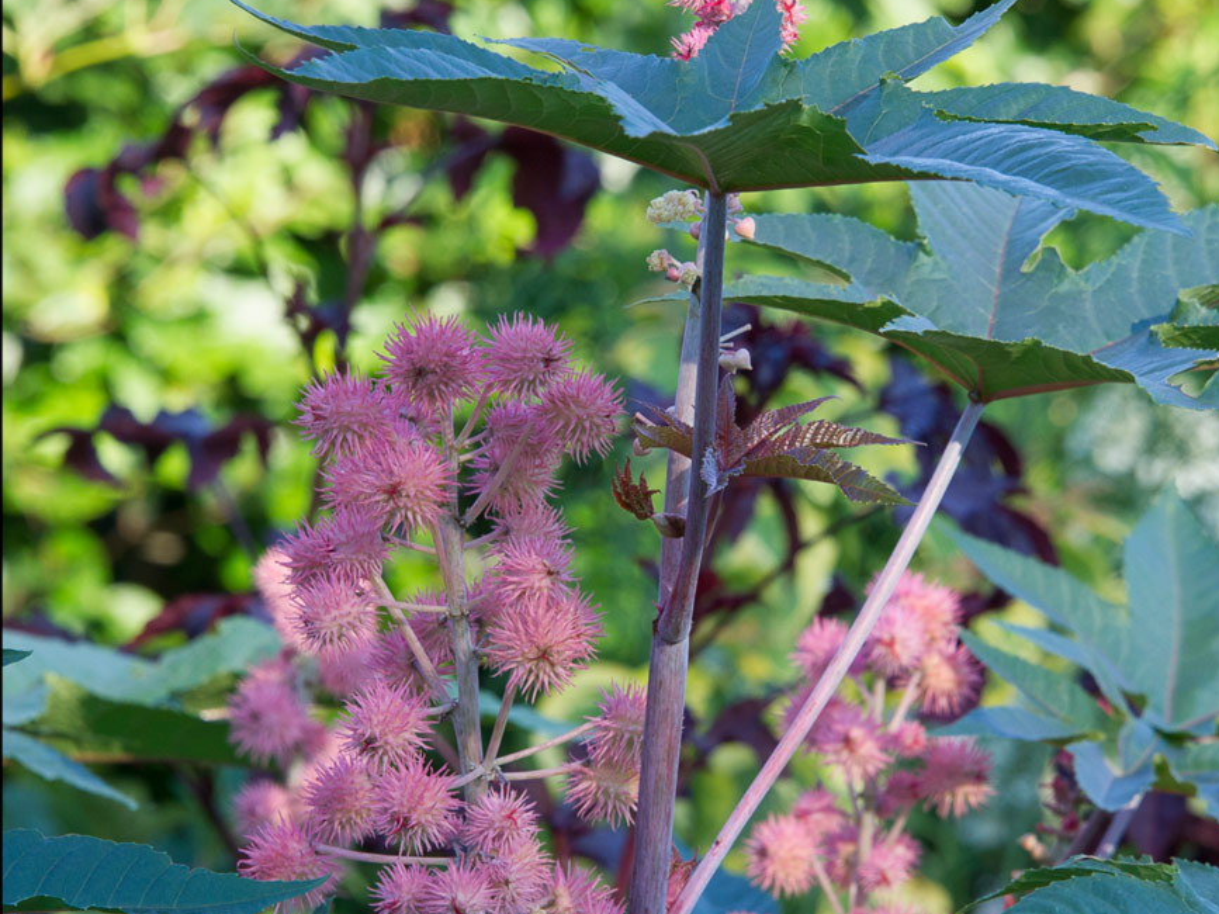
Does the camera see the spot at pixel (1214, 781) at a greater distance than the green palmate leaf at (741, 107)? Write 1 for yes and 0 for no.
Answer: 1
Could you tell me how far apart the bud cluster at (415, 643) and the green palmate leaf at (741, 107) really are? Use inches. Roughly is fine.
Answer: 8 inches
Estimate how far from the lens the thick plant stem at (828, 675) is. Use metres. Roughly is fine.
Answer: 0.71 metres
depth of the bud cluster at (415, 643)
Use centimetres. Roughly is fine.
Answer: 69 centimetres
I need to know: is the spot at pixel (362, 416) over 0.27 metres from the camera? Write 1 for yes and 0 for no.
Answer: 1
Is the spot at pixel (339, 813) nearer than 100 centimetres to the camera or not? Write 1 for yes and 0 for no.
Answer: 1
